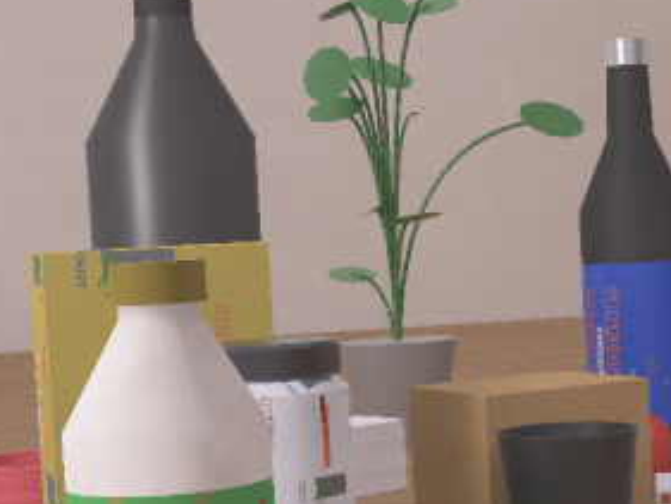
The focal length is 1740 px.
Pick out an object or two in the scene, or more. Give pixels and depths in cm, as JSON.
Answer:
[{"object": "bottle", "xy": [641, 256], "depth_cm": 115.0}]

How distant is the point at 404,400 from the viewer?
55.66 inches

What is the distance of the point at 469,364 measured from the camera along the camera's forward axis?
2323 millimetres

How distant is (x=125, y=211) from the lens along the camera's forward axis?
2.915ft

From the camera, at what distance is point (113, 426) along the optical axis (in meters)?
0.53

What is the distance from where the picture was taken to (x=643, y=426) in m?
0.87

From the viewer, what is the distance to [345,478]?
705 millimetres
